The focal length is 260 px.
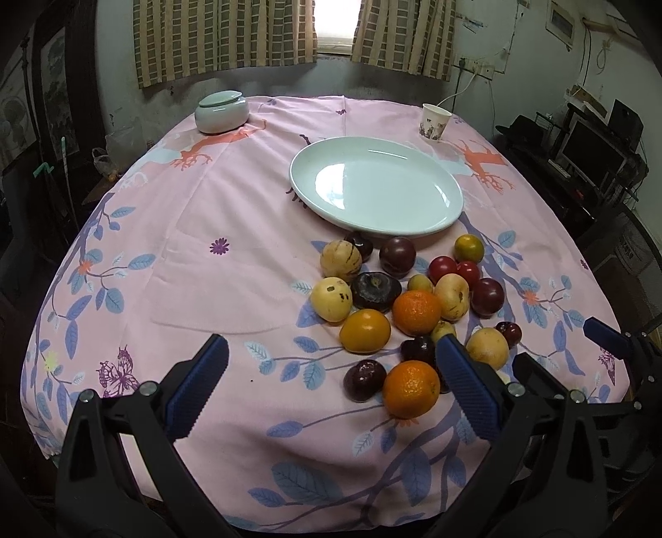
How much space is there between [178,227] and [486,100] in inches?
60.15

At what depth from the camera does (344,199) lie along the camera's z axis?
344 millimetres

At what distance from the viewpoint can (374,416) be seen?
17.3 cm

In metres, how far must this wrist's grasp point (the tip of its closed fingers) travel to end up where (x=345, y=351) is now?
0.09

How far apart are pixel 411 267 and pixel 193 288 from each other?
234mm

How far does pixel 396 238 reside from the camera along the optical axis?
26.0cm

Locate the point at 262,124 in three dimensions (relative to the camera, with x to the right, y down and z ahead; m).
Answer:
(-0.161, -0.326, 0.525)

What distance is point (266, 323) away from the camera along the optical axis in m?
0.23

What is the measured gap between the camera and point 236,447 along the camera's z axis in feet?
0.47

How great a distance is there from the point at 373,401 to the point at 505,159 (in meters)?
0.67

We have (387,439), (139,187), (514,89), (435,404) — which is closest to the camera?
(387,439)

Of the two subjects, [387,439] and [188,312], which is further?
[188,312]

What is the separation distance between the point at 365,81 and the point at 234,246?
3.781ft

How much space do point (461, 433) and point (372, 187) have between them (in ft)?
1.10

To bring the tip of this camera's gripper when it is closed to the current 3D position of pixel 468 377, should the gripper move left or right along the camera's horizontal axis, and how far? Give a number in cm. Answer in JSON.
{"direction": "right", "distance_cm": 5.2}

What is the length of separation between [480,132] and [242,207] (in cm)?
144.5

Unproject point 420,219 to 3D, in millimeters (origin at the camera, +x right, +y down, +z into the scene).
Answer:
(121, -58, 327)

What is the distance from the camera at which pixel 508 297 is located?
0.26 m

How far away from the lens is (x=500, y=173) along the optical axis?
1.470ft

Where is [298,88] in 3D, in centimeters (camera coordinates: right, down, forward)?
(-15.5, -84.5, 101.9)

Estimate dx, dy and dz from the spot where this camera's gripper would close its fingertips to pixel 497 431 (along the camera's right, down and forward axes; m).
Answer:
(0.052, 0.017, -0.078)

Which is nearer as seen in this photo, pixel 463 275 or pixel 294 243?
pixel 463 275

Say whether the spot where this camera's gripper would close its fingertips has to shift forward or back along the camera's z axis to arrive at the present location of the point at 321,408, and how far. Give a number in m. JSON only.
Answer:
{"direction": "forward", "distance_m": 0.047}

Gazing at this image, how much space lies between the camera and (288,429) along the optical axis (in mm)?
160

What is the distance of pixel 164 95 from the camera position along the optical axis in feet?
2.99

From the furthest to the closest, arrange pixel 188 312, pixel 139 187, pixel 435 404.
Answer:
pixel 139 187
pixel 188 312
pixel 435 404

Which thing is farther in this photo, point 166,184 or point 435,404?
point 166,184
